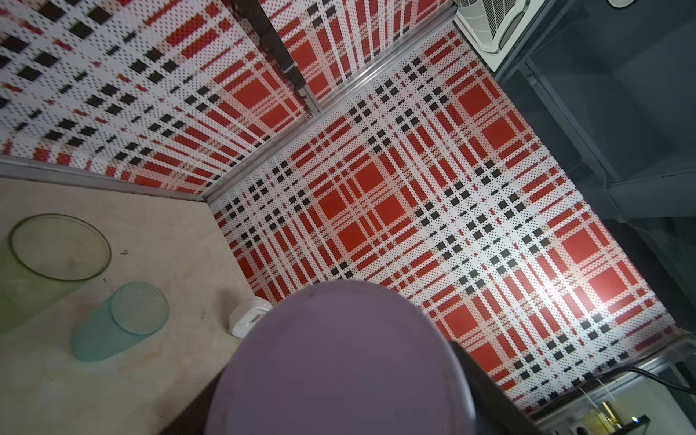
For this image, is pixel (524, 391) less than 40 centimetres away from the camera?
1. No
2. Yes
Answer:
1
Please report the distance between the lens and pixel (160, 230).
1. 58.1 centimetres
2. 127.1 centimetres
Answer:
1
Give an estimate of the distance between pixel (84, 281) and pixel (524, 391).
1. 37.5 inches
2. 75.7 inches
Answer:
1
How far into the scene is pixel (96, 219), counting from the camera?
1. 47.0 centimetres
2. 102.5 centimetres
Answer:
1
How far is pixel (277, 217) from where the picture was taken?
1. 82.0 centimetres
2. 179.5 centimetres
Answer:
1
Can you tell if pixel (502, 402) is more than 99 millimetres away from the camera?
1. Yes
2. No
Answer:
2
